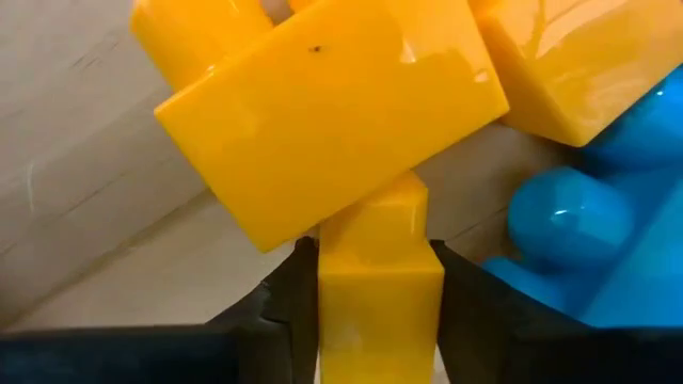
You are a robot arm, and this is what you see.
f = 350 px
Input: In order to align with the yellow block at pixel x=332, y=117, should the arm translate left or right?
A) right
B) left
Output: B
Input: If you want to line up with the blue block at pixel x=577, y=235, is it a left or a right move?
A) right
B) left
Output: A
